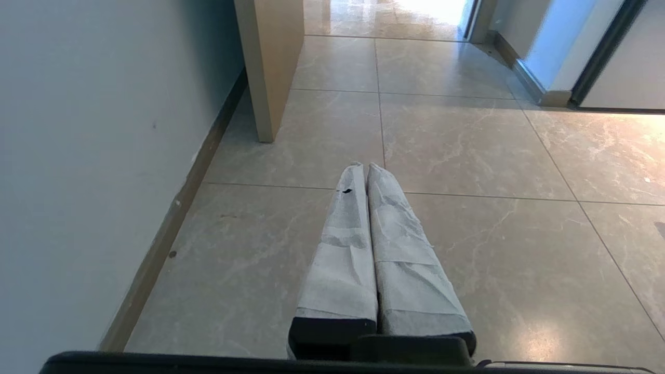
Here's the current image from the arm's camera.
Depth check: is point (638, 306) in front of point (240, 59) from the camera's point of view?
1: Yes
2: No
1

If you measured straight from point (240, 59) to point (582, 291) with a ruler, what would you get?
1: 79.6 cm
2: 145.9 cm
2

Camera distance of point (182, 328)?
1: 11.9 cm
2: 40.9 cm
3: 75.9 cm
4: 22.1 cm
3

